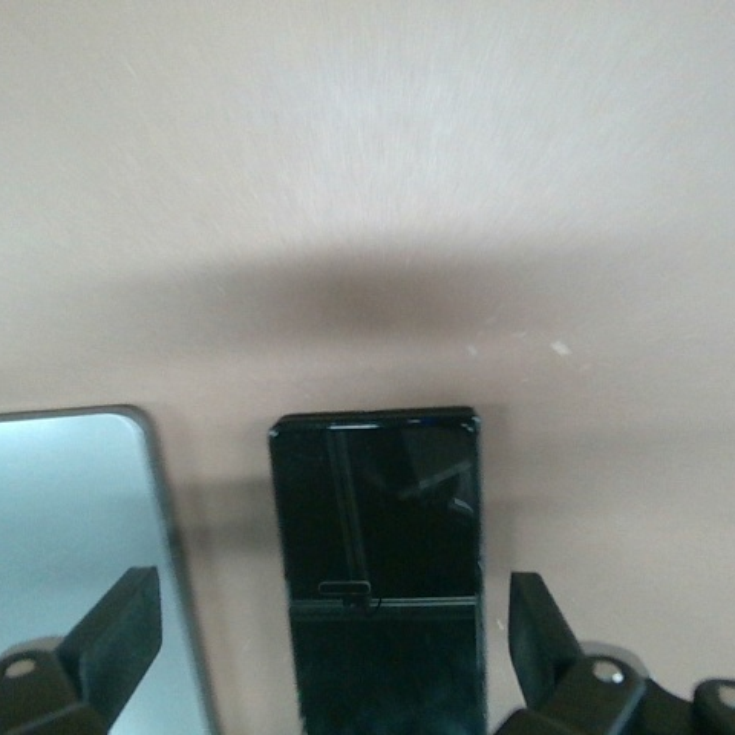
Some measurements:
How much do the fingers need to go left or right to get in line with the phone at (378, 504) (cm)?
Right: 1.1 centimetres.
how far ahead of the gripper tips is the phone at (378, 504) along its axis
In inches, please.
1.4 inches.
